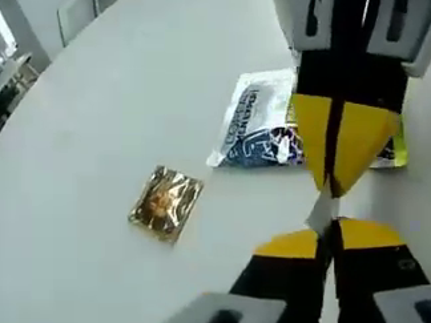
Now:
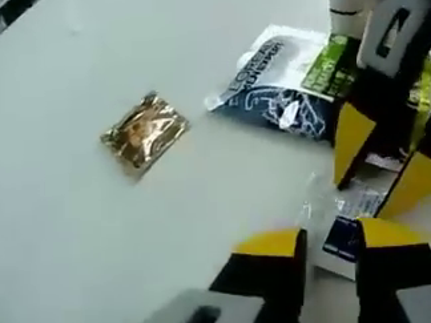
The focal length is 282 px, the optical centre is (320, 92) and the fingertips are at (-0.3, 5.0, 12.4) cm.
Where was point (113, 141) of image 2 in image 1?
[140, 218]
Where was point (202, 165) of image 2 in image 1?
[227, 214]
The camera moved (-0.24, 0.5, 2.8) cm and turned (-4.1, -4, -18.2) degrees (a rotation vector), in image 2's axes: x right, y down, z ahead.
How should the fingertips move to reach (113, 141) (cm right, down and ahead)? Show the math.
In image 1: (140, 218)
Lens distortion: too large to triangulate
Depth ≈ 17.5 cm
Right of the camera ≈ -16.3 cm
Down from the camera ≈ 3.9 cm
From the fingertips = (right, down, depth) − fingertips = (-16.3, 3.9, 17.5) − (-0.3, 5.0, 12.4) = (-16.0, -1.1, 5.1) cm
Between the fingers? no
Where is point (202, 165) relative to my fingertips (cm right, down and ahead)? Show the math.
In image 1: (227, 214)
Lens distortion: too large to triangulate
Depth ≈ 16.5 cm
Right of the camera ≈ -7.5 cm
Down from the camera ≈ 4.7 cm
From the fingertips = (right, down, depth) − fingertips = (-7.5, 4.7, 16.5) − (-0.3, 5.0, 12.4) = (-7.2, -0.3, 4.1) cm
Between the fingers? no
